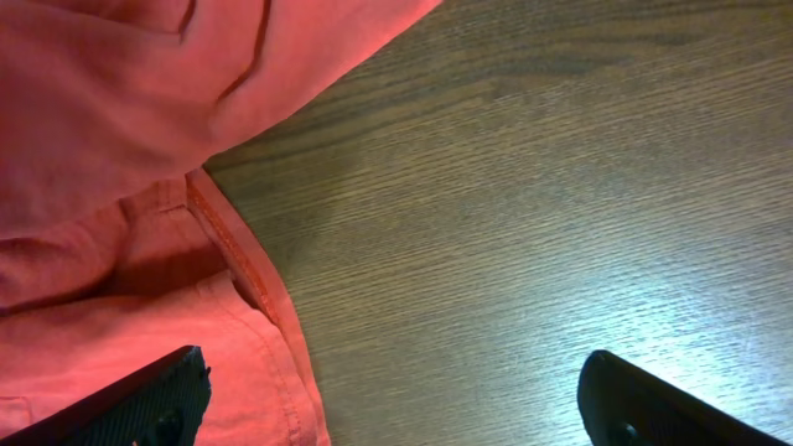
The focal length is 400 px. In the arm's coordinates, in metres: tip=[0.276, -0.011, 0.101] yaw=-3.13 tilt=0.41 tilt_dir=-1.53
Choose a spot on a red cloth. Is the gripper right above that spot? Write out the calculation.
Red cloth: at (144, 82)
Where the gripper would land: (396, 285)
Gap right in the picture ≈ -0.125 m
Gap up in the picture ≈ 0.101 m
Picture right, in the arm's axes = (cos(yaw), sin(yaw)) = (cos(-3.13), sin(-3.13)) = (-1.000, -0.012)
Picture up, in the arm's axes = (-sin(yaw), cos(yaw)) = (0.012, -1.000)
Move = gap right × picture right + gap up × picture up = -0.125 × (-1.000, -0.012) + 0.101 × (0.012, -1.000) = (0.126, -0.100) m
Target = tip + move = (0.276, -0.011) + (0.126, -0.100) = (0.402, -0.111) m
Length of the move = √(0.126² + (-0.100)²) = 0.161 m
Lined up (within 0.02 m)? 0.161 ≥ 0.02, so no
